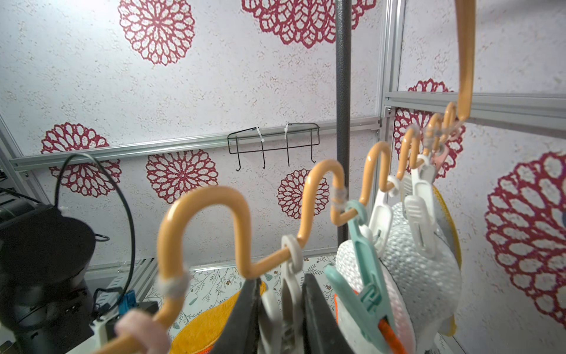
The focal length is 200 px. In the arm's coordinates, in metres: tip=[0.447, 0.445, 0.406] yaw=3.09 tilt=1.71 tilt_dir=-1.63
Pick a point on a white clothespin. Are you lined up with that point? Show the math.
White clothespin: pixel (288, 288)
Where the gripper would land if lowered vertically: (282, 286)
Gap right in the picture ≈ 0.004 m
Gap up in the picture ≈ -0.011 m
Picture right, in the arm's axes = (cos(yaw), sin(yaw)) = (cos(3.09), sin(3.09)) = (-0.999, 0.052)
Picture up, in the arm's axes = (-sin(yaw), cos(yaw)) = (-0.052, -0.999)
Move = gap right × picture right + gap up × picture up = 0.004 × (-0.999, 0.052) + (-0.011) × (-0.052, -0.999) = (-0.003, 0.011) m
New position = tip + move = (0.447, 0.445) + (-0.003, 0.011) = (0.444, 0.456) m
Distance to move = √((-0.003)² + 0.011²) = 0.011 m
Lined up (within 0.02 m)? 0.011 < 0.02, so yes
